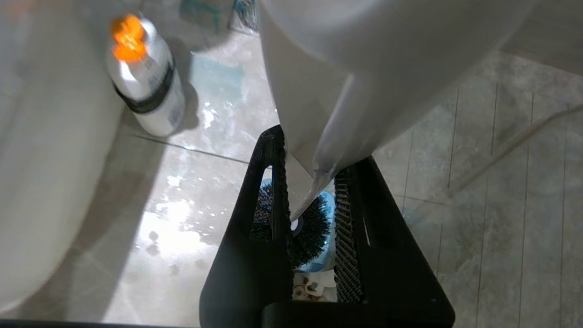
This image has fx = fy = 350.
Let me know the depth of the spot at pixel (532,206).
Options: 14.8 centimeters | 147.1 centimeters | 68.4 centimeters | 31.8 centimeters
68.4 centimeters
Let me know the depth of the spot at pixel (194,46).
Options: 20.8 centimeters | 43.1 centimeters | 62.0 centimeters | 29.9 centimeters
62.0 centimeters
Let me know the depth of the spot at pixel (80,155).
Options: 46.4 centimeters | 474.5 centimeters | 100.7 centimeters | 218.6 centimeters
46.4 centimeters
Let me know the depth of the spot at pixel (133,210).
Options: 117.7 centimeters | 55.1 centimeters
55.1 centimeters
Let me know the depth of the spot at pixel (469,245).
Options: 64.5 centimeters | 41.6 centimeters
64.5 centimeters
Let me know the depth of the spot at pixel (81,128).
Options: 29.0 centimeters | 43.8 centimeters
43.8 centimeters
